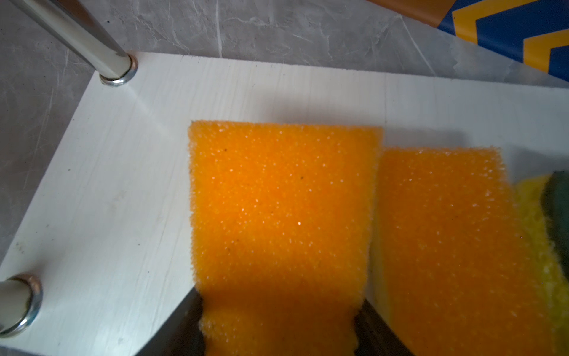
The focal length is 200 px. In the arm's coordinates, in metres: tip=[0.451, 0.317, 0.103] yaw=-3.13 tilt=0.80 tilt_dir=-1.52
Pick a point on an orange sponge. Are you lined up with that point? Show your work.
Orange sponge: at (283, 182)
Spot straight below the gripper: (280, 288)
Offset right in the image: about 0.002 m
Offset up in the image: about 0.035 m
Image right, in the arm's axes = (cos(yaw), sin(yaw)) = (cos(-3.13), sin(-3.13)) = (-1.000, -0.012)
Image up, in the arm's axes = (-sin(yaw), cos(yaw)) = (0.012, -1.000)
Move = offset right * image right + offset up * image up = 0.002 * (-1.000, -0.012) + 0.035 * (0.012, -1.000) = (-0.002, -0.035) m
New position = tip + move = (0.451, 0.317) + (-0.002, -0.035) = (0.449, 0.282) m
Length of the move = sqrt((-0.002)^2 + (-0.035)^2) = 0.035 m
Lined up (within 0.02 m)? 0.035 >= 0.02, so no
